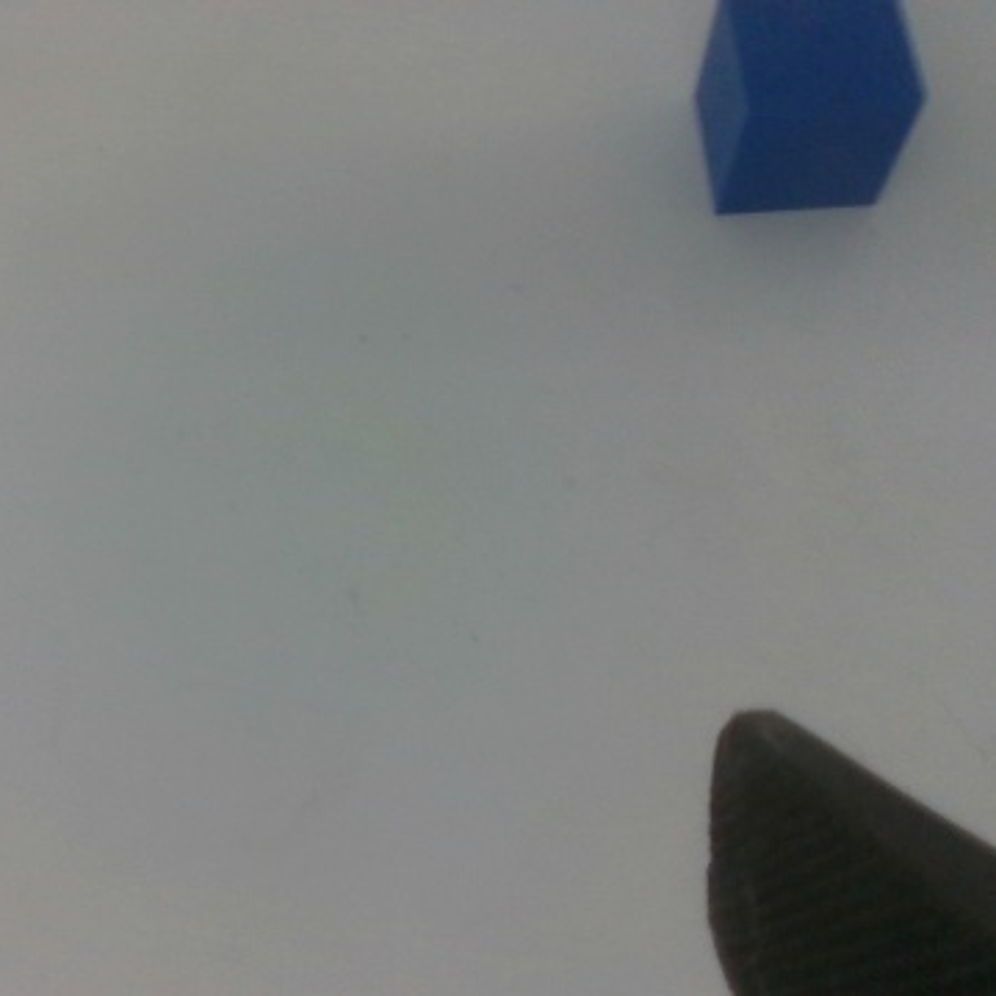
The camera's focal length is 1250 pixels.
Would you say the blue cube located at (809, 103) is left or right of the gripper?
right
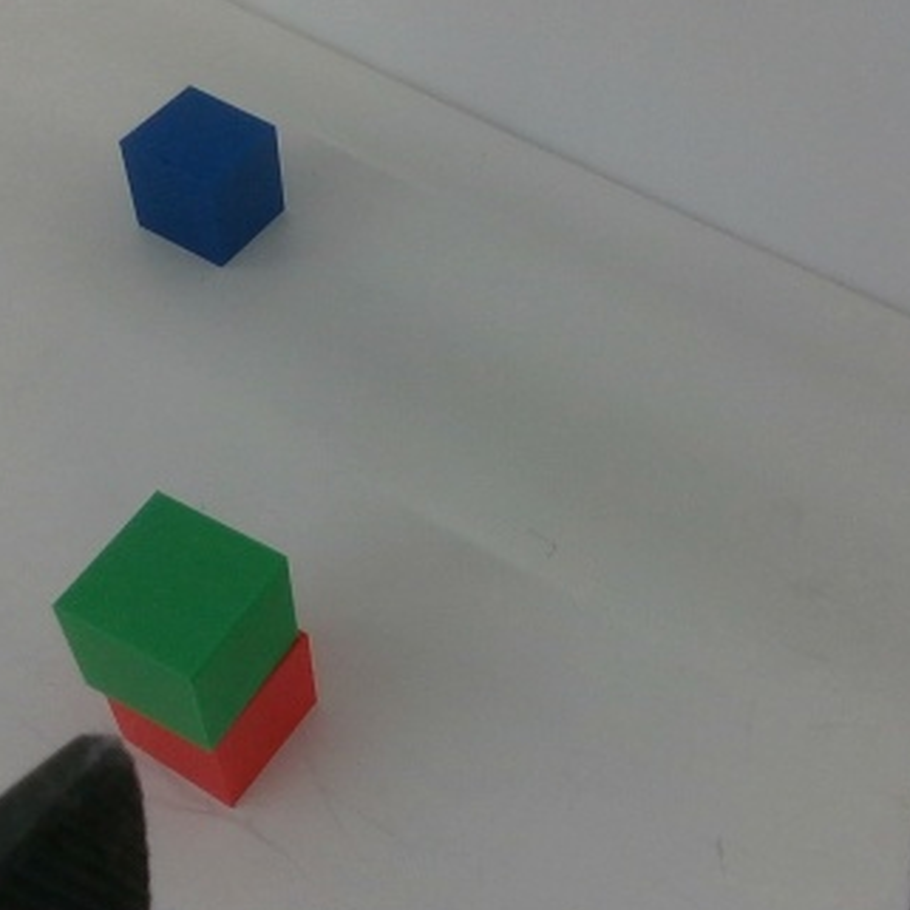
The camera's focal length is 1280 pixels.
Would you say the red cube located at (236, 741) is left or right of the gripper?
left
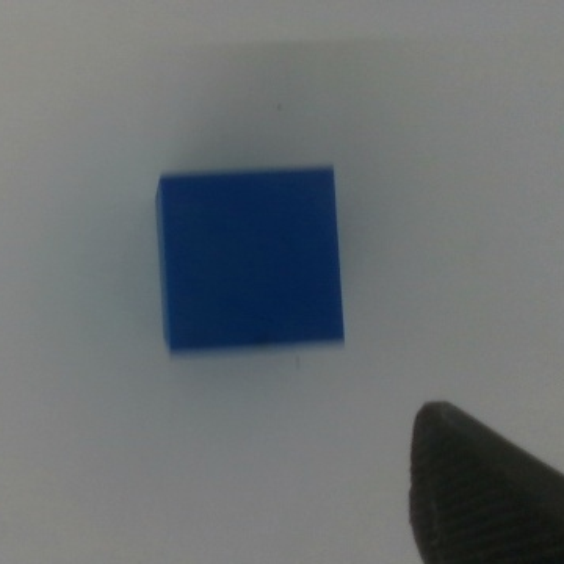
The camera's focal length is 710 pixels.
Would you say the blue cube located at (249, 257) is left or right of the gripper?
right
